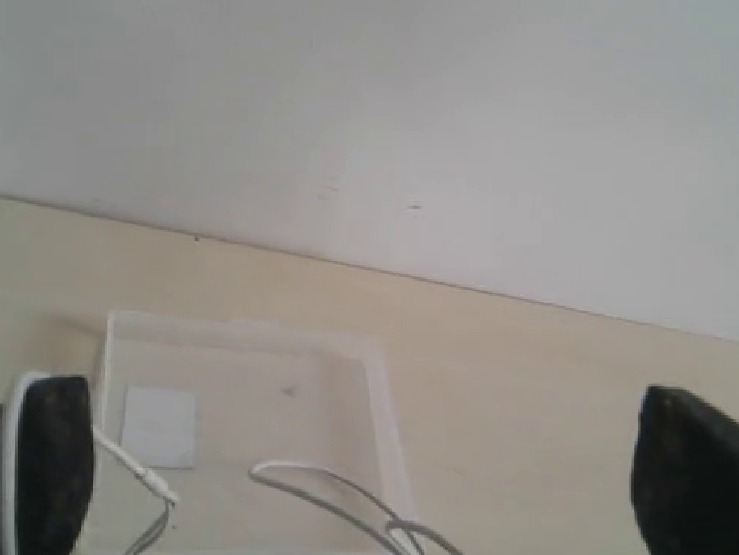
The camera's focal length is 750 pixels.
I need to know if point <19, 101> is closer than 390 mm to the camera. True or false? true
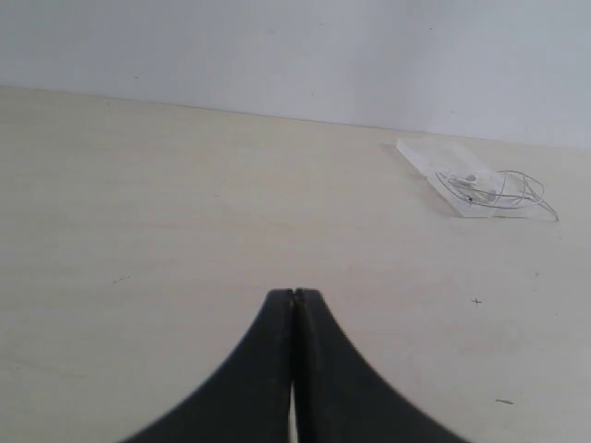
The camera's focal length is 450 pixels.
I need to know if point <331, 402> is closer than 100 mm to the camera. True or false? true
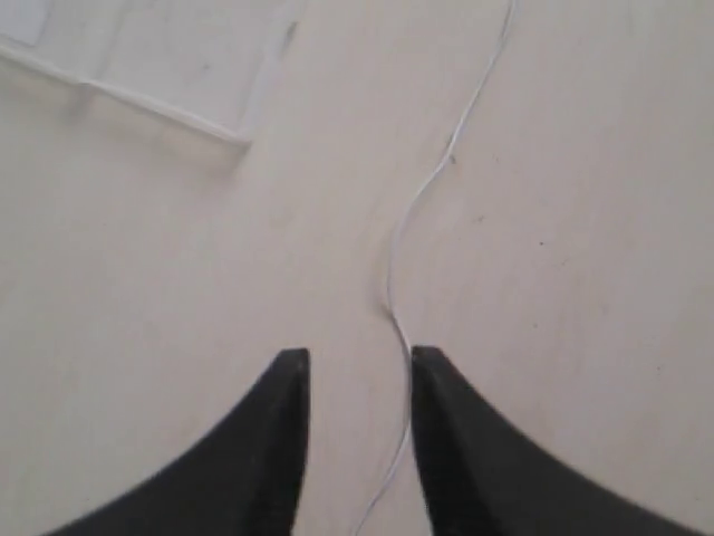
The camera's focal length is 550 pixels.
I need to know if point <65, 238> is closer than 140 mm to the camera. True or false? false
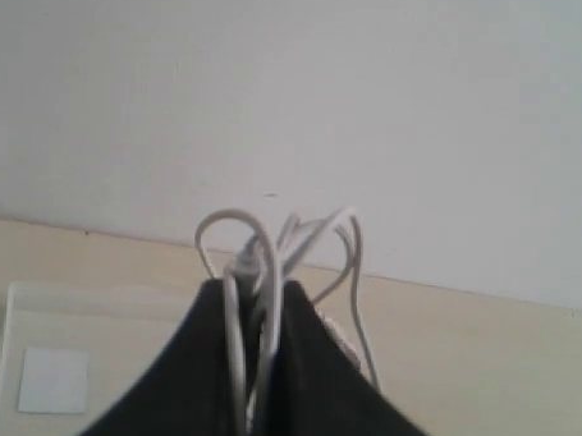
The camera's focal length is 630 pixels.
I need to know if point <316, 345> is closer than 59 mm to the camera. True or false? false
